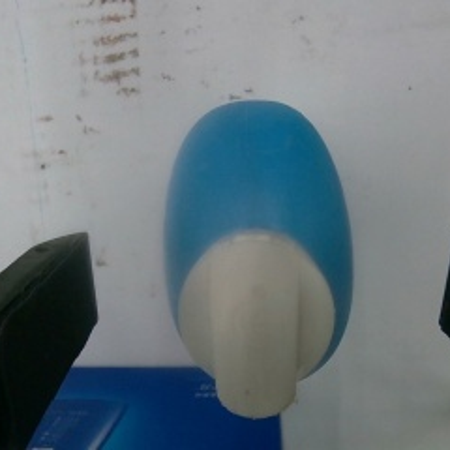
[request] Can you tell me if the white cap @ [255, 314] is too wide for a gripper that opens to 0.013m?
[reply] yes
[request] To get the blue bottle to the white cap @ [255, 314], which way does it have to go in the frame: down or up?
[reply] down
